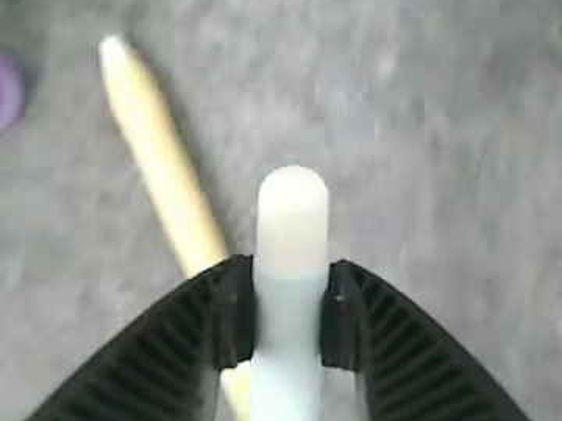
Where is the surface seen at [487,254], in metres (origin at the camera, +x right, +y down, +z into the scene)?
(0.060, 0.013, 0.200)

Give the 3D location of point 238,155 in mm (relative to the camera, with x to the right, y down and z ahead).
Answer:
(-12, -15, 190)

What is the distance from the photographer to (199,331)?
4.39 inches

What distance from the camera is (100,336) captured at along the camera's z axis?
0.218 meters

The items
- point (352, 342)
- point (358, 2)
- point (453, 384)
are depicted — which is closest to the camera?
point (453, 384)

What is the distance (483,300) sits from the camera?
20.7 cm

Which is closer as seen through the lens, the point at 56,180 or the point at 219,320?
the point at 219,320

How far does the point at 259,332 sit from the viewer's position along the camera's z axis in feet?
0.425

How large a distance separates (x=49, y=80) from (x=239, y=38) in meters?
0.050

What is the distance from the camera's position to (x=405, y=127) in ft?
0.605

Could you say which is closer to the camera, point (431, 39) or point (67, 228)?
point (431, 39)

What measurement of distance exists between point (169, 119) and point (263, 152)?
26 millimetres

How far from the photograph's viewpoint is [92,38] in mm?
177

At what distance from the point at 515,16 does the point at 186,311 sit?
11.3 cm

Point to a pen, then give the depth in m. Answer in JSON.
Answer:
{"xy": [291, 219], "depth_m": 0.118}

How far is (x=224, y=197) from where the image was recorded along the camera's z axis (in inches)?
7.70

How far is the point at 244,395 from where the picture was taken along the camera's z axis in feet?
0.712

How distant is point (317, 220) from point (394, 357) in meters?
0.027
